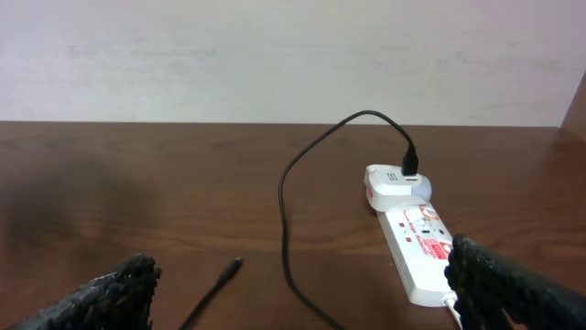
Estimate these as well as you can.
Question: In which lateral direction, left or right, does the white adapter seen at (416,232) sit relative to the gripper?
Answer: right

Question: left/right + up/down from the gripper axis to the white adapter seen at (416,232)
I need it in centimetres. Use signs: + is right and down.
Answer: (12.3, 11.2)

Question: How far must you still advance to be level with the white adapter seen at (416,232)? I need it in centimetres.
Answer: 16.7

